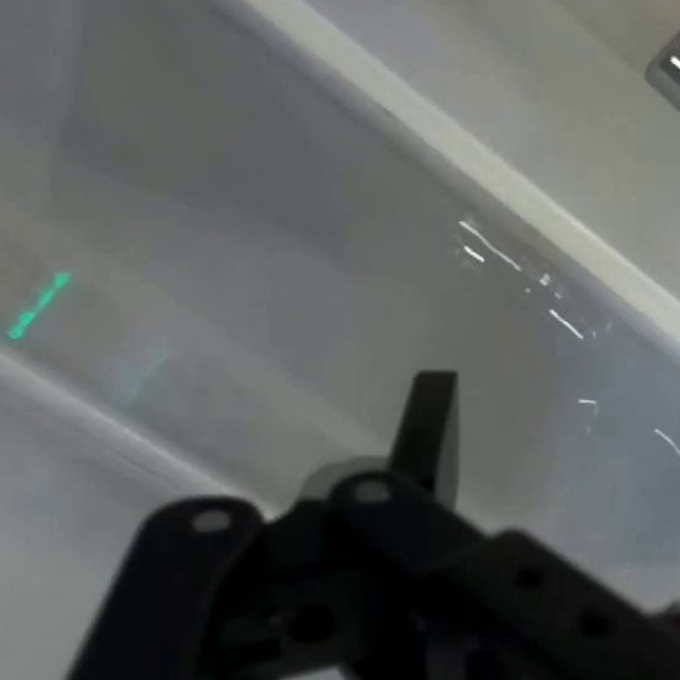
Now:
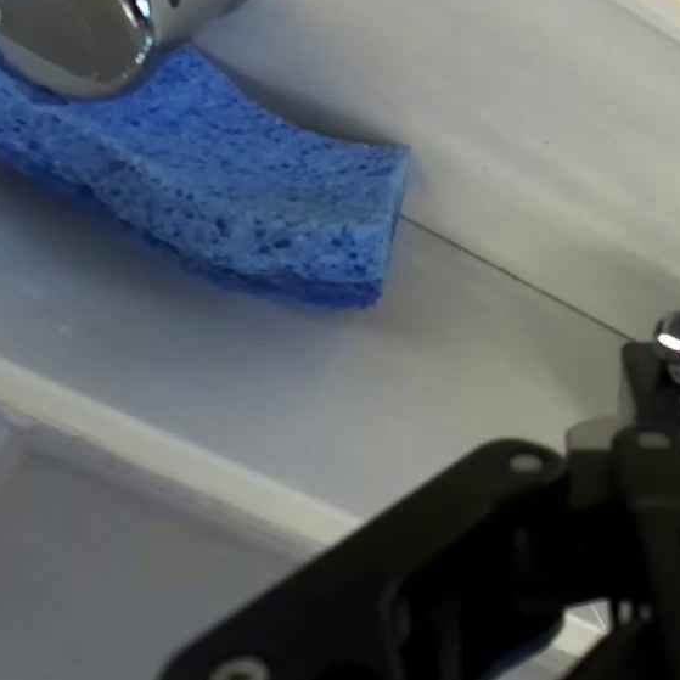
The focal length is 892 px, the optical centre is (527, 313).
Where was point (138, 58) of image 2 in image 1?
out of view
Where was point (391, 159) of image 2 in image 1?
out of view
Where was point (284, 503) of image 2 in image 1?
[296, 14]
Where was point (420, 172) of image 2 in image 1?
out of view
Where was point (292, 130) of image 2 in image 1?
out of view
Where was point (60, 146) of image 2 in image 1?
out of view
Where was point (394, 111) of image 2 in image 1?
out of view
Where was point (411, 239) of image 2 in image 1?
out of view
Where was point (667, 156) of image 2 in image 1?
out of view
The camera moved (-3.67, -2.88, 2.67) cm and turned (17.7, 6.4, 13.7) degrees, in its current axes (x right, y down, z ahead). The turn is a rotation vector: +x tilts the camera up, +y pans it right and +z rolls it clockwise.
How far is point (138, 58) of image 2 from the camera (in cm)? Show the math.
Same point in image 1: out of view, so can't triangulate
Depth ~ 18.6 cm
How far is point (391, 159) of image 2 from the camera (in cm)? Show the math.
Same point in image 1: out of view, so can't triangulate
Depth ~ 24.7 cm
